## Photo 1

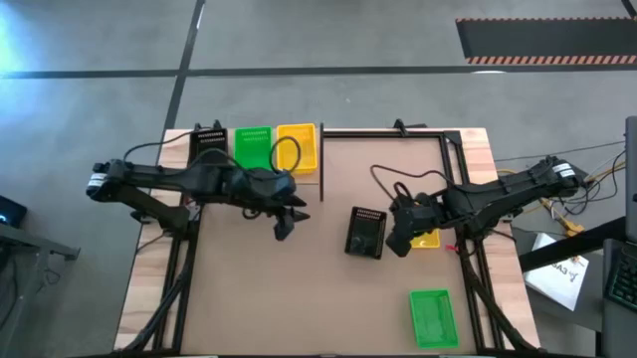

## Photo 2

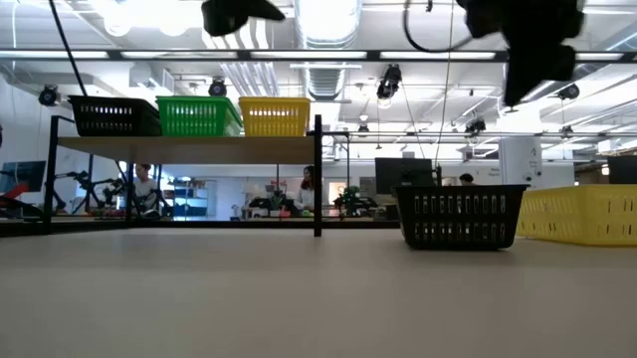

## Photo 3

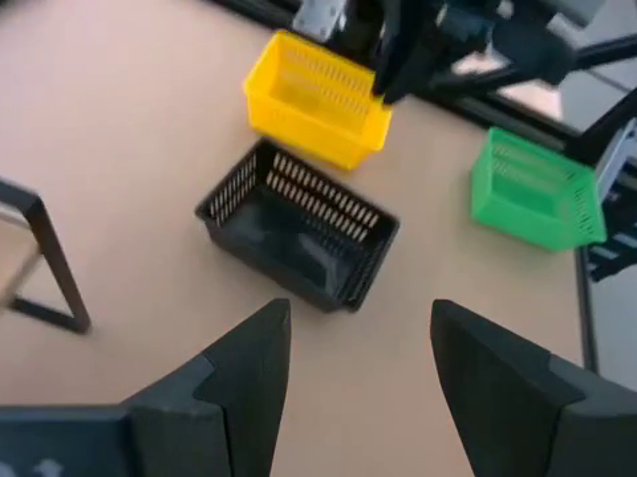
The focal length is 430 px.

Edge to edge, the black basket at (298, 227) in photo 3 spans 0.11 m.
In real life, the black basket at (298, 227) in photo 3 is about 0.16 m long.
